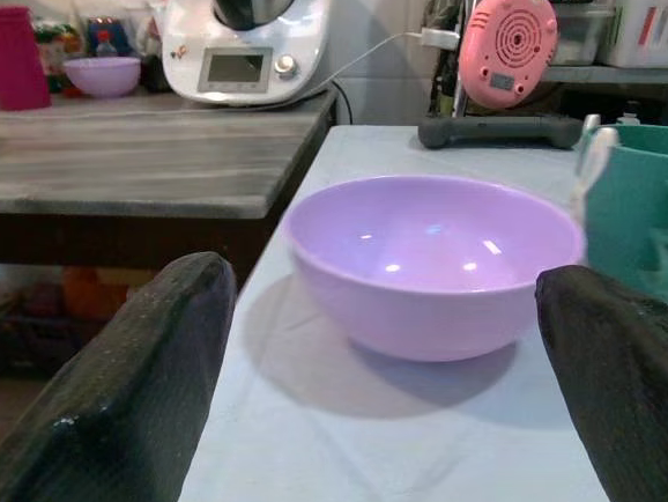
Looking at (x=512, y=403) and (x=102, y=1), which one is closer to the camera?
(x=512, y=403)

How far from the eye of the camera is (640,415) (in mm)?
65

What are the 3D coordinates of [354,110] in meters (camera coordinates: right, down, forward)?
(0.047, -0.329, 1.081)

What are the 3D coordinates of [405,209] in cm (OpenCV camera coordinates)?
(4.5, -2.6, 29.1)

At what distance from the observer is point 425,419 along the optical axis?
19.7cm

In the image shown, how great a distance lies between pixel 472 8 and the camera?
62.8 cm

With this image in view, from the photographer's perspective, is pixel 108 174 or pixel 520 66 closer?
pixel 108 174

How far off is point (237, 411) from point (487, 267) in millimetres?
158

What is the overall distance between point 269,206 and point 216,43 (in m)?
0.498

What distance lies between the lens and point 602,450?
7.5 cm

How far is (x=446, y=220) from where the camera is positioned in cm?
28.8

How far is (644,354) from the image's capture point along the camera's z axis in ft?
0.211

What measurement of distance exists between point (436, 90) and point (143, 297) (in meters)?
0.952

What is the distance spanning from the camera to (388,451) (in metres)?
0.183

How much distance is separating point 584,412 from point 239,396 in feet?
0.534

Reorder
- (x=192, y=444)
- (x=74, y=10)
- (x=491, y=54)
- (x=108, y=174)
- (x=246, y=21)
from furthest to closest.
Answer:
(x=74, y=10) → (x=246, y=21) → (x=491, y=54) → (x=108, y=174) → (x=192, y=444)

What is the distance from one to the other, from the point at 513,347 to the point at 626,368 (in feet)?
0.593

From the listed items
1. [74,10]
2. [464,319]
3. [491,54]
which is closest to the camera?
[464,319]

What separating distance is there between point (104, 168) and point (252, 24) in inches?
16.45

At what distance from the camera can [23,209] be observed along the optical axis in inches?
17.98

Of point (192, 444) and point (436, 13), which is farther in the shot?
point (436, 13)

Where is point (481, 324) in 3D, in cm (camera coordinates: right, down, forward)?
(5.7, 2.8, 17.9)

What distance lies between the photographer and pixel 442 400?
20.7 centimetres
